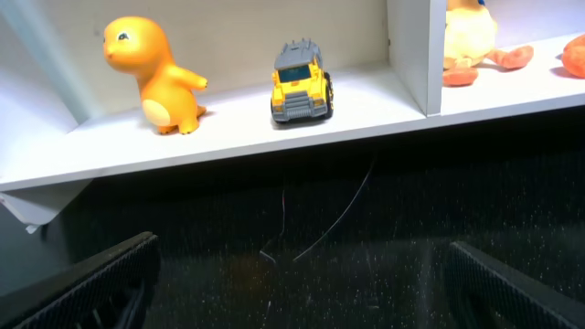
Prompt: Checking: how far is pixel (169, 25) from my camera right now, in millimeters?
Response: It's roughly 437 millimeters from the lens.

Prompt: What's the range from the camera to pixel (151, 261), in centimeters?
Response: 9 centimeters, roughly.

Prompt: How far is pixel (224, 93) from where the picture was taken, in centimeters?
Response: Close to 48 centimeters.

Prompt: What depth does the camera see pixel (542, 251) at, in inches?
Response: That's 9 inches.

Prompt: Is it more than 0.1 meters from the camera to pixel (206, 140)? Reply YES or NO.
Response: YES

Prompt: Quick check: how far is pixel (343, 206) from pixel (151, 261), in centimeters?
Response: Straight line: 26 centimeters.

